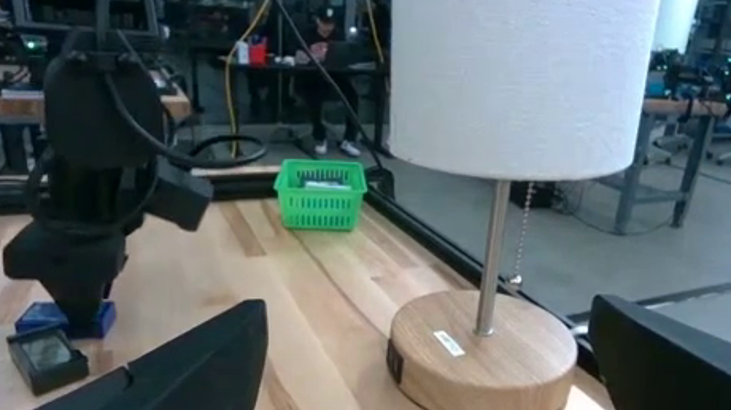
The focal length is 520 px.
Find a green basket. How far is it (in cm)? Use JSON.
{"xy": [320, 208], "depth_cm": 64.2}
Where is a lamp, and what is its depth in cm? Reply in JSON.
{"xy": [525, 29], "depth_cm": 25.0}
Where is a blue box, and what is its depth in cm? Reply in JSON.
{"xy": [43, 315], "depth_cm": 40.0}
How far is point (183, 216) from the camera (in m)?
0.394
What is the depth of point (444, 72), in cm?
27.1
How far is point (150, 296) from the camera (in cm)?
47.4
